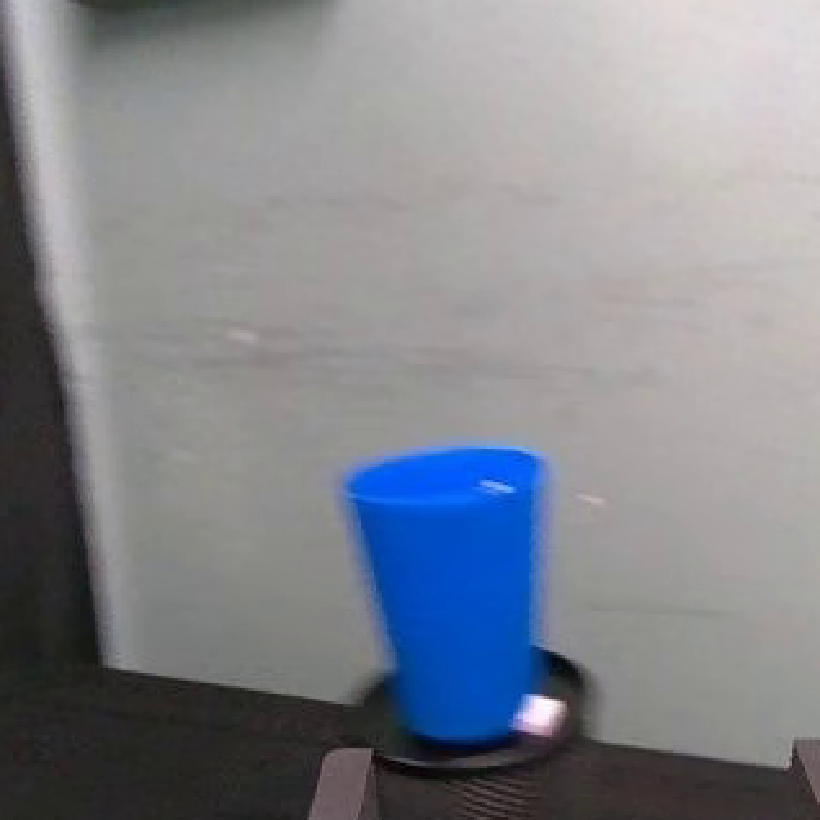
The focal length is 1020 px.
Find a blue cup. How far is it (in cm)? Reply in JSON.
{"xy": [447, 517], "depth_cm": 28.4}
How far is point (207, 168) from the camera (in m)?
0.882
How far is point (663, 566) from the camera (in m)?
0.795
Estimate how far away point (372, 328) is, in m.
0.852
